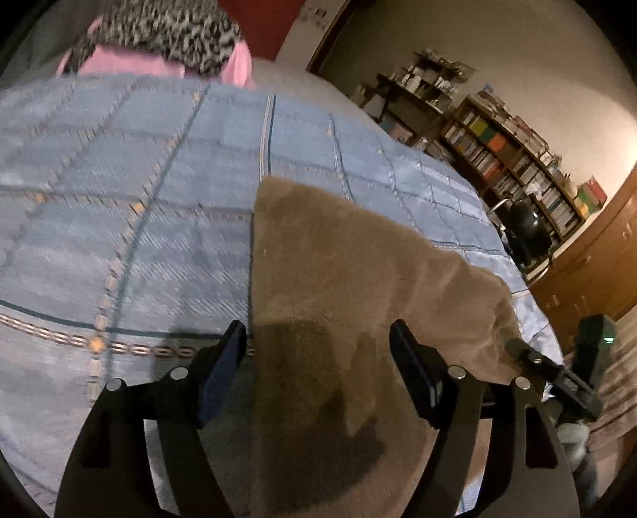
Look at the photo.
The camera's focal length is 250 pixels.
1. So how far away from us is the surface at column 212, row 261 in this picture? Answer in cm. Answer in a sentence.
The estimated depth of the surface at column 212, row 261 from the camera is 18.2 cm.
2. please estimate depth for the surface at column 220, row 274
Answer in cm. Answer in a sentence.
From the lens, the surface at column 220, row 274 is about 18.0 cm away.
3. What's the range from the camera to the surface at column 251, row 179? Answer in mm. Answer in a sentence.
The surface at column 251, row 179 sits 267 mm from the camera.
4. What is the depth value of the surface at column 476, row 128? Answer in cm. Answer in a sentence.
From the viewpoint of this photo, the surface at column 476, row 128 is 178.9 cm away.
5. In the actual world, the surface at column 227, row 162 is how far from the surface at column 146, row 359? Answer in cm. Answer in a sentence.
A straight line from the surface at column 227, row 162 to the surface at column 146, row 359 would be 23.3 cm long.
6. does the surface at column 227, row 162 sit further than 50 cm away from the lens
no
